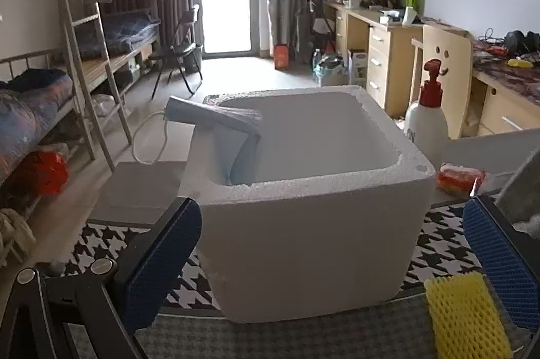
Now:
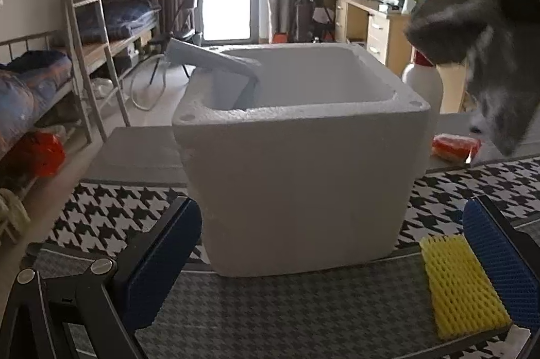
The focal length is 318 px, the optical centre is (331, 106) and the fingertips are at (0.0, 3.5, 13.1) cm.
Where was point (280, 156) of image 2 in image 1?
[286, 228]
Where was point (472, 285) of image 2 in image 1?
[473, 326]
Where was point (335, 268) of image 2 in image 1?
[342, 312]
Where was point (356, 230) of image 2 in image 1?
[361, 281]
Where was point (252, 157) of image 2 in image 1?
[258, 230]
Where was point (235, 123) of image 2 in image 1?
[241, 203]
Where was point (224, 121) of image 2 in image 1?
[230, 200]
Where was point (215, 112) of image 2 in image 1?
[220, 188]
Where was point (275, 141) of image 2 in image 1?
[280, 216]
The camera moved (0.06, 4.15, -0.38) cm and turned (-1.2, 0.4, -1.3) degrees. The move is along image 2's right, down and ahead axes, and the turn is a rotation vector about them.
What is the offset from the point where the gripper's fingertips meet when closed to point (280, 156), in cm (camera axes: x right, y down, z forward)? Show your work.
Same point in image 1: (286, 228)
Lens distortion: too large to triangulate
Depth ≈ 19.4 cm
Right of the camera = (x - centre x) × depth / focal length = (280 - 331) × 19.4 / 318 = -3.1 cm
Down from the camera = (y - centre y) × depth / focal length = (156 - 106) × 19.4 / 318 = 3.1 cm
Offset = (right, down, depth) - fingertips = (-3.1, 3.1, 19.4) - (0.0, 3.5, 13.1) = (-3.1, -0.4, 6.3) cm
Is that point where the fingertips would close? no
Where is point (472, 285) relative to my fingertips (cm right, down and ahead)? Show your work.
Same point in image 1: (473, 326)
Lens distortion: too large to triangulate
Depth ≈ 22.7 cm
Right of the camera ≈ 12.4 cm
Down from the camera ≈ 15.8 cm
Offset = (right, down, depth) - fingertips = (12.4, 15.8, 22.7) - (0.0, 3.5, 13.1) = (12.4, 12.3, 9.6) cm
Is that point where the fingertips would close? no
